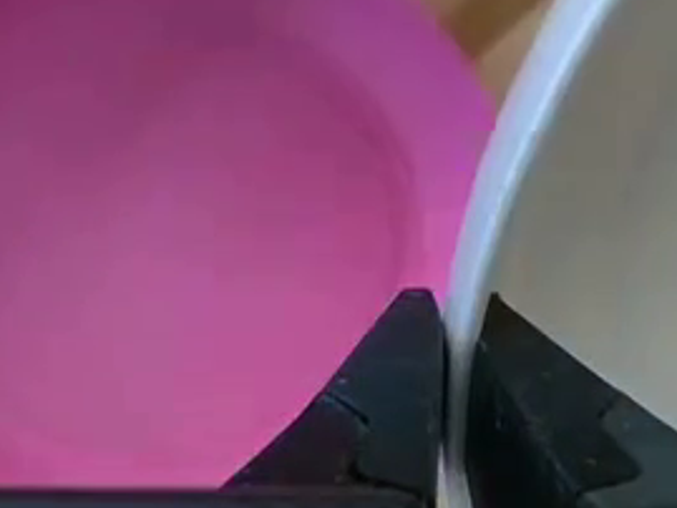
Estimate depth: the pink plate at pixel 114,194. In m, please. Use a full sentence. In this image, the depth of the pink plate at pixel 114,194 is roughly 0.237 metres.
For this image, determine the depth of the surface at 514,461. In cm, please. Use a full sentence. In camera coordinates, the surface at 514,461 has a depth of 7.6 centimetres.
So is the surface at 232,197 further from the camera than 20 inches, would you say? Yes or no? No
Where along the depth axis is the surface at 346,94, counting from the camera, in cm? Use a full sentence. The depth of the surface at 346,94 is 23.7 centimetres.
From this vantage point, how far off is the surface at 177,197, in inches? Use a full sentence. The range from the camera to the surface at 177,197 is 9.5 inches.
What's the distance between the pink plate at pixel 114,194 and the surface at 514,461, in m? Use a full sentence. In the real scene, the pink plate at pixel 114,194 and the surface at 514,461 are separated by 0.183 metres, point to point.
